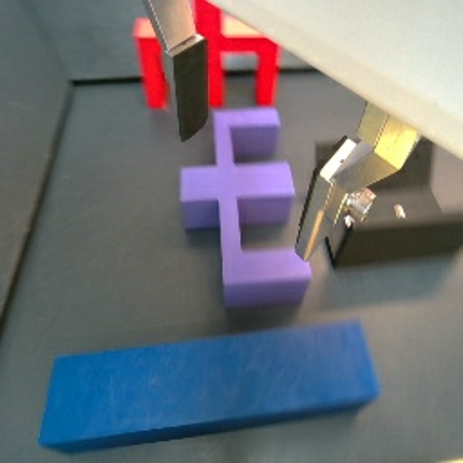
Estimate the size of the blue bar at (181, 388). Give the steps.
Real size ≈ 19.8 cm
Edges: (45, 406), (372, 365)
Size in pixels = sqrt((372 - 45)^2 + (406 - 365)^2) = 330 px
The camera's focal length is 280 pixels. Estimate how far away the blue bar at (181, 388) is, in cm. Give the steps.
Distance = focal length * real size / size in pixels = 280 * 19.8 / 330 = 16.8 cm
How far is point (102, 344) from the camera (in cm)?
21.8
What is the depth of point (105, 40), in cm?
36.2
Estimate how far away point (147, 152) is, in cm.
31.5
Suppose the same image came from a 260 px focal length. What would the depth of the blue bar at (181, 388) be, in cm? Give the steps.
Distance = focal length * real size / size in pixels = 260 * 19.8 / 330 = 15.6 cm
